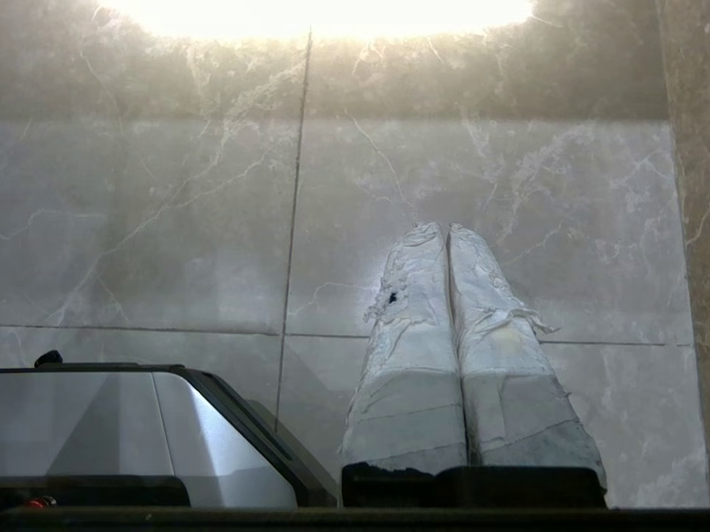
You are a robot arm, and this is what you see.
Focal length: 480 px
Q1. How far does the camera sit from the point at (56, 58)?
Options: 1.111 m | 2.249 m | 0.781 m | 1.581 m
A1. 0.781 m

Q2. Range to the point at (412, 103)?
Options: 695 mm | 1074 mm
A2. 695 mm

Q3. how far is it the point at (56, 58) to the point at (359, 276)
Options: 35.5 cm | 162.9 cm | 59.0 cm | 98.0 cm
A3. 59.0 cm

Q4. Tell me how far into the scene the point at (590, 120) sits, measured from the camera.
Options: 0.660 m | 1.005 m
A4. 0.660 m

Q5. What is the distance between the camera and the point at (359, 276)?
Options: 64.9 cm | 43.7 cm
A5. 64.9 cm

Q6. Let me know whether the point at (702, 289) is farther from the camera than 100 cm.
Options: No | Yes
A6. No

